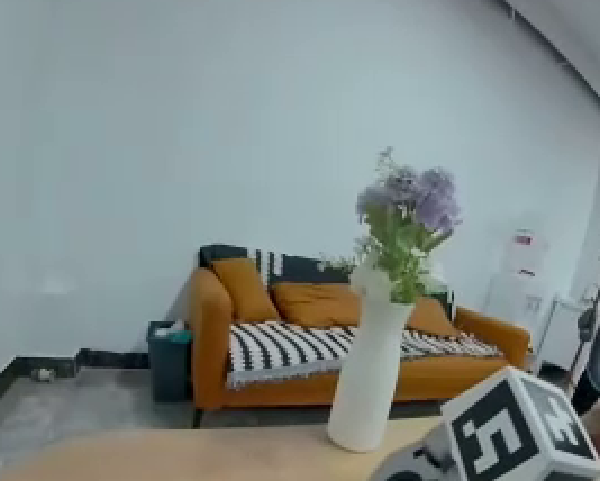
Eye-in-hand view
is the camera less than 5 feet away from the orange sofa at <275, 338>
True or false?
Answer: True.
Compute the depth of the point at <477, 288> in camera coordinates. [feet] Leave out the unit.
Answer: 7.2
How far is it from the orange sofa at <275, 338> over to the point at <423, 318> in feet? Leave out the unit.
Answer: 2.9
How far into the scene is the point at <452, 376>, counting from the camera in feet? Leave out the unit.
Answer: 4.4
